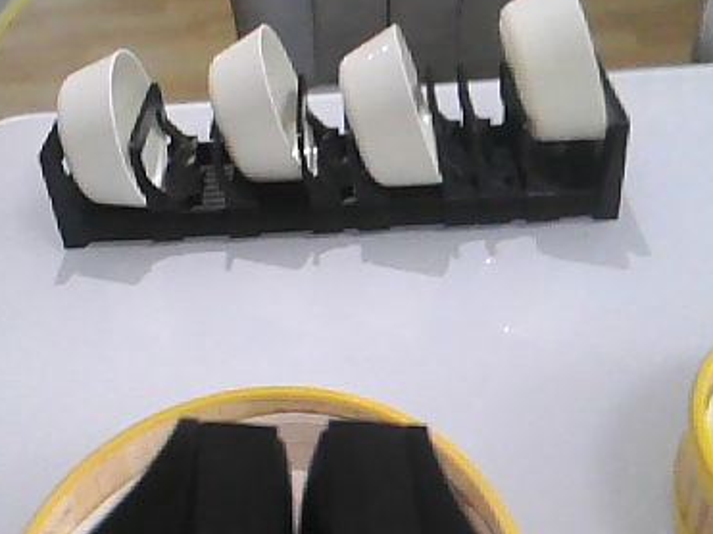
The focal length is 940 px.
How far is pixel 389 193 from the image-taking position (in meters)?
0.683

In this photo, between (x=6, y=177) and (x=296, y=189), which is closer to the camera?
(x=296, y=189)

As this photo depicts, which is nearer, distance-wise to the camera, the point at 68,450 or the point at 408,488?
the point at 408,488

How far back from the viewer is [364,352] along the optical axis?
0.586m

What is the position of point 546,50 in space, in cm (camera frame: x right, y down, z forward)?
(12.5, -14.2, 63.3)

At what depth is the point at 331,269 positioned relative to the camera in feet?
2.148

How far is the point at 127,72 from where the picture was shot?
2.278 feet

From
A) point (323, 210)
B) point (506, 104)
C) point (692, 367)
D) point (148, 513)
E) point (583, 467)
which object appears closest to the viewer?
point (148, 513)

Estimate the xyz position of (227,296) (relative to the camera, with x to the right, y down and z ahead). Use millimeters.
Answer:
(-88, 20, 637)

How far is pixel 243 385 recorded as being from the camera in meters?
0.568

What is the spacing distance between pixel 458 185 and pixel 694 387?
27.0 centimetres

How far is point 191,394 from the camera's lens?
0.564 m

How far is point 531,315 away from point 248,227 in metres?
0.215

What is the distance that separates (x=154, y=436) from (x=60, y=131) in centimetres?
28.1

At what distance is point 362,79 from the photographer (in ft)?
2.114

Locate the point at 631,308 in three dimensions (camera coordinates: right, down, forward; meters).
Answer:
(0.173, 0.026, 0.608)

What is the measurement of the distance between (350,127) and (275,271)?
0.113m

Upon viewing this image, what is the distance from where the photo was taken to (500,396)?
55.1cm

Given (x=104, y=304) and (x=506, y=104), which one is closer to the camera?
(x=104, y=304)

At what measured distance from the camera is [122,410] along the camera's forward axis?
0.556 m

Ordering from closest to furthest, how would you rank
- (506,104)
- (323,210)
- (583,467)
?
(583,467) → (323,210) → (506,104)

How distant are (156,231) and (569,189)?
29.9 cm

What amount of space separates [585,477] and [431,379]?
0.107 meters
